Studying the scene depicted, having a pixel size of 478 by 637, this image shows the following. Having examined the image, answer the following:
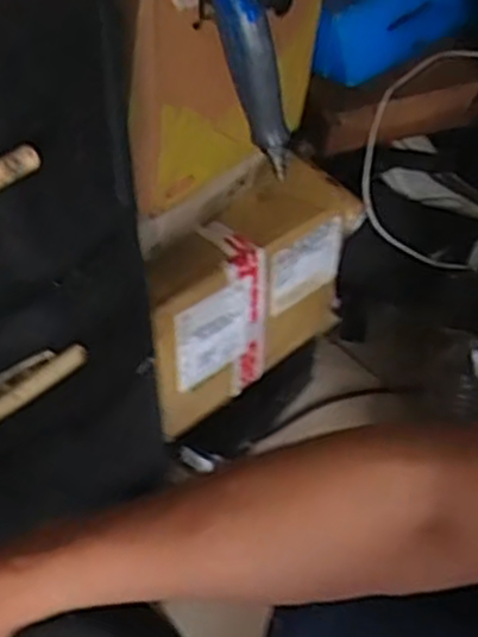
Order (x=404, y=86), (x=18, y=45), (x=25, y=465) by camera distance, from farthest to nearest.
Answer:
(x=404, y=86), (x=25, y=465), (x=18, y=45)

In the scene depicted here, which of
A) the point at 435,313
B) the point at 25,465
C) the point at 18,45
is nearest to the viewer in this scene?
the point at 18,45

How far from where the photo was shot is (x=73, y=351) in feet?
2.17

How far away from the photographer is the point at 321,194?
3.142 ft

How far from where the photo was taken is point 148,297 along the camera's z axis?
2.554 ft

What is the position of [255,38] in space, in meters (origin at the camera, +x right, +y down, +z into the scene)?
(0.011, -0.189, 0.530)

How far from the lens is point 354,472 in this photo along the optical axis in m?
0.42

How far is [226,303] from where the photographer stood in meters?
0.89

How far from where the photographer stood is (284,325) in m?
1.06

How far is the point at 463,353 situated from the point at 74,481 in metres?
0.50

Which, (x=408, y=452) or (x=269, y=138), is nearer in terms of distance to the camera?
(x=408, y=452)

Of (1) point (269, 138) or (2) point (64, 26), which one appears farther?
(1) point (269, 138)

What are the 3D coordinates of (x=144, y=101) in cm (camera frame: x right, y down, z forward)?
(-8.1, -18.8, 67.7)

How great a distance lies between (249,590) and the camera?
45.0 cm

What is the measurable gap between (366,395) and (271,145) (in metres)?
0.75

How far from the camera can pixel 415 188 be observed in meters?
1.13

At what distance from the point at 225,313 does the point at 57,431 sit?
0.753 ft

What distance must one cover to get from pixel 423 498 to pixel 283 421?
0.81 m

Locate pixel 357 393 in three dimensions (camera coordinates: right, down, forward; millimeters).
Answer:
(179, 112, 1286)

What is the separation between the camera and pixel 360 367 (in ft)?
4.32

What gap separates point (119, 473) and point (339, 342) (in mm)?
532

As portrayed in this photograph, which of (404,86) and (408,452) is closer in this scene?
(408,452)
